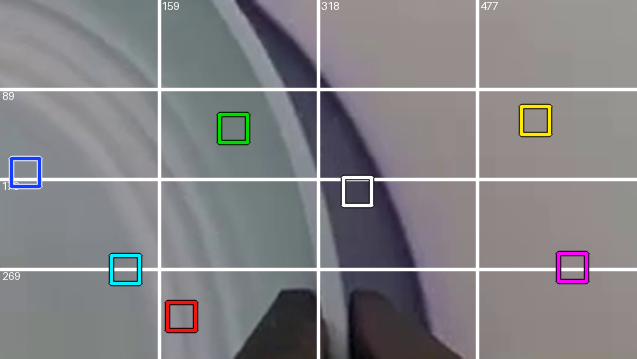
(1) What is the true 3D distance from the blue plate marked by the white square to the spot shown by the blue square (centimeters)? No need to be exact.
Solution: 7 cm
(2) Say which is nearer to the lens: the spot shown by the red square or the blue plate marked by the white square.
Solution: The spot shown by the red square
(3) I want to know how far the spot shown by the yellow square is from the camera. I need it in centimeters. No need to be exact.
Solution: 17 cm
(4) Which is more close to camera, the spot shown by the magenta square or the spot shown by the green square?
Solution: The spot shown by the green square
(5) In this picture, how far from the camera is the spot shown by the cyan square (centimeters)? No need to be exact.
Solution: 14 cm
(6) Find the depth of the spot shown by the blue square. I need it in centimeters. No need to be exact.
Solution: 15 cm
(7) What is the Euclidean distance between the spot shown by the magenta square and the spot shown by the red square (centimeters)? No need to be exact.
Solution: 8 cm
